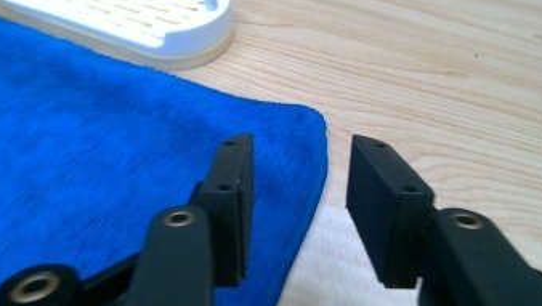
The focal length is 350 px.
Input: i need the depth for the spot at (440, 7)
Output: about 9.9 inches
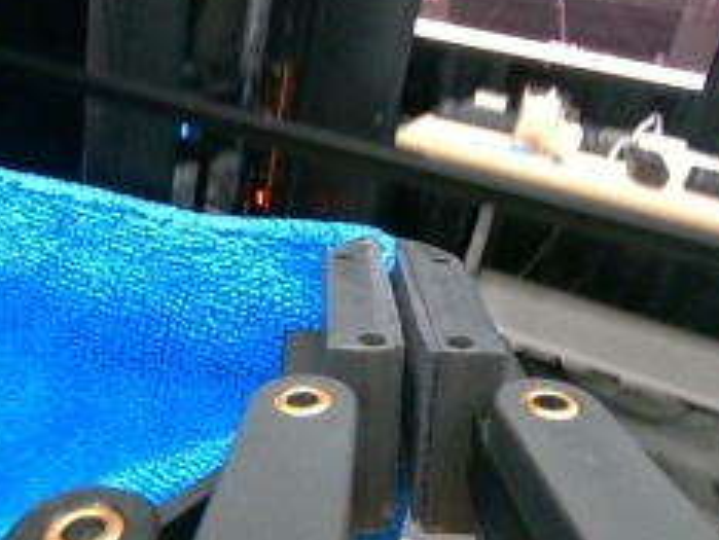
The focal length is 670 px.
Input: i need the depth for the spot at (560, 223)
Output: about 36.9 inches
